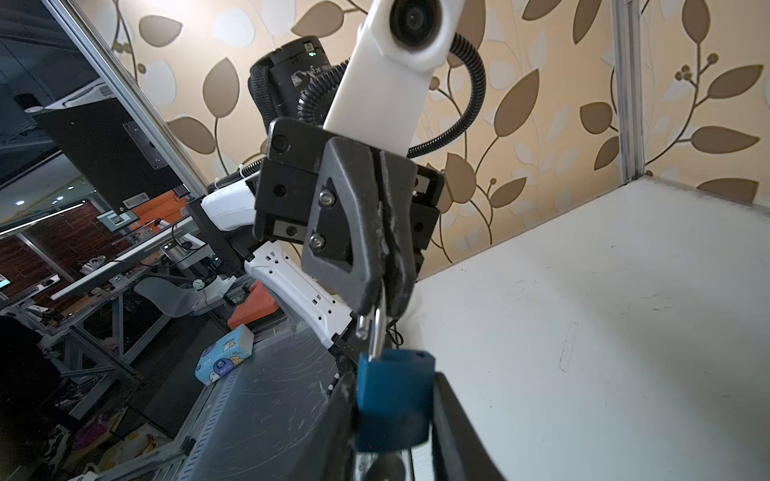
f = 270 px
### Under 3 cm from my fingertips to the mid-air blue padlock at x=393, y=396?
yep

